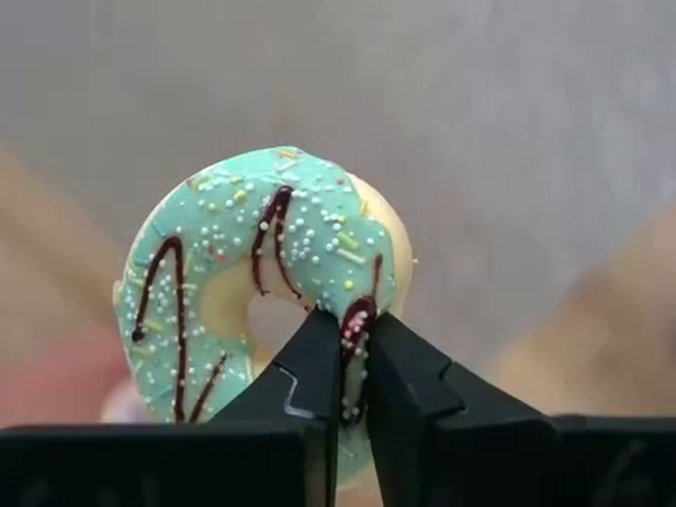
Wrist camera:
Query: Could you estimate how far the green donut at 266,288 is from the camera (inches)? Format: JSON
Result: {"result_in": 4.0}
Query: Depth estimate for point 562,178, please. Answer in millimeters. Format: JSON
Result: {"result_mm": 223}
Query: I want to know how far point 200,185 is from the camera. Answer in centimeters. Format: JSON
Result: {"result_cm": 9.8}
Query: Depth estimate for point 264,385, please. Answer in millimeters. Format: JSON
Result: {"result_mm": 66}
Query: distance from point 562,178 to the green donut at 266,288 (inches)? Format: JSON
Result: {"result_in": 7.0}
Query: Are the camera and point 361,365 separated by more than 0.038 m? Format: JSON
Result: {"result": true}
